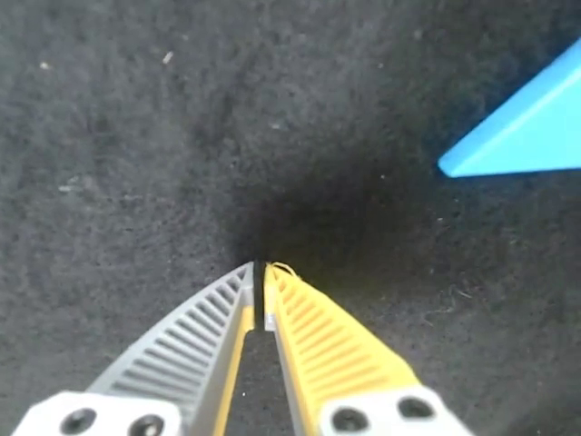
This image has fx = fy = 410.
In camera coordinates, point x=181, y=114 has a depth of 8.8 cm.
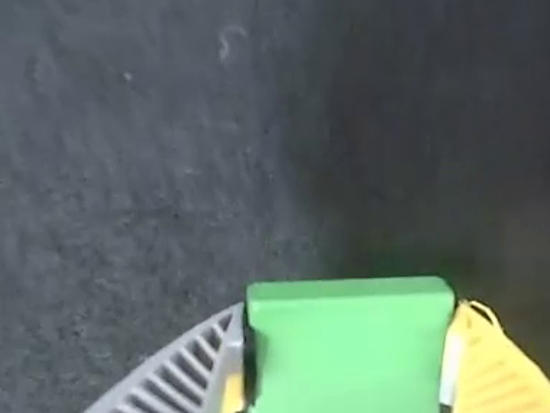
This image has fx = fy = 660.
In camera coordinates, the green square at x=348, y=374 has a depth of 12.5 cm.
